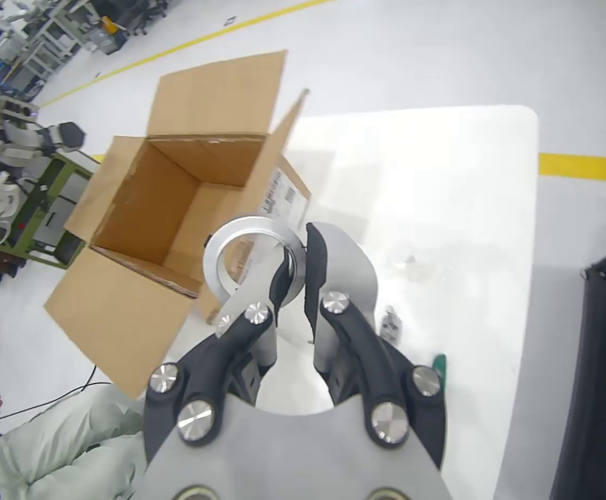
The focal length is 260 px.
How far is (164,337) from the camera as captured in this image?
0.963 feet

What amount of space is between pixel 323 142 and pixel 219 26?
2.677 m

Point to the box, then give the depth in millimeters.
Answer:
(183, 186), 565 millimeters

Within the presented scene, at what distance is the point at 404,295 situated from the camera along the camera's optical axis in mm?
363

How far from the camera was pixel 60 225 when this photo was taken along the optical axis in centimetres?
159.9

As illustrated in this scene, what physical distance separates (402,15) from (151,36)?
3.063m

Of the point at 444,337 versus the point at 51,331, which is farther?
the point at 51,331

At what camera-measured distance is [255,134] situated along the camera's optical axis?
1.121 feet

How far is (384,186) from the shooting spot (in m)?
0.425

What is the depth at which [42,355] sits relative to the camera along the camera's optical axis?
154.4cm

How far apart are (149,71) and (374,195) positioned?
3.134 meters

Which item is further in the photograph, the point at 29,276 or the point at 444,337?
the point at 29,276

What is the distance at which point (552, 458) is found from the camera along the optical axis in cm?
61.0

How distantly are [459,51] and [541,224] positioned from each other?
0.993 meters

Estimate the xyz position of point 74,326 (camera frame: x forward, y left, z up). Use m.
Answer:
(0.346, 0.326, -0.109)

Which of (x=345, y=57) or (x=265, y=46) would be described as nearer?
(x=345, y=57)

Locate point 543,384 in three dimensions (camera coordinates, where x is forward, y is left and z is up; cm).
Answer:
(67.8, -69.5, -39.1)

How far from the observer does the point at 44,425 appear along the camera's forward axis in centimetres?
66.1

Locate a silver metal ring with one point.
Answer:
(247, 259)
